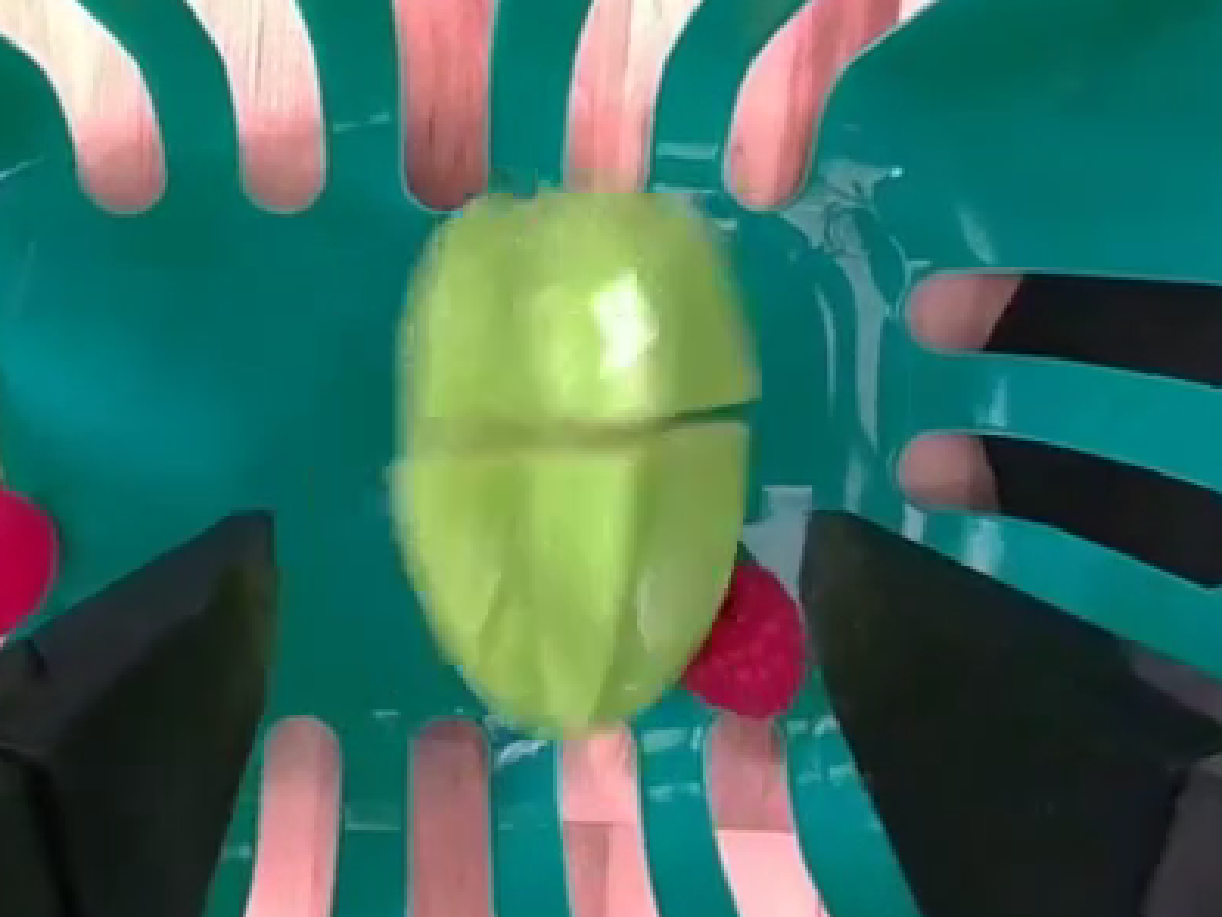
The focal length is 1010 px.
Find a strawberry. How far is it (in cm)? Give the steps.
Location: (744, 676)
Edges: (728, 709), (785, 588)
Apparent size = √((785 - 728)² + (709 - 588)²) = 134 px
Actual size ≈ 2.2 cm
Distance = focal length × actual size / apparent size = 1010 × 2.2 / 134 = 16.6 cm
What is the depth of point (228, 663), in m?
0.088
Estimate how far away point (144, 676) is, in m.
0.070
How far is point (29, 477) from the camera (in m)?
0.171
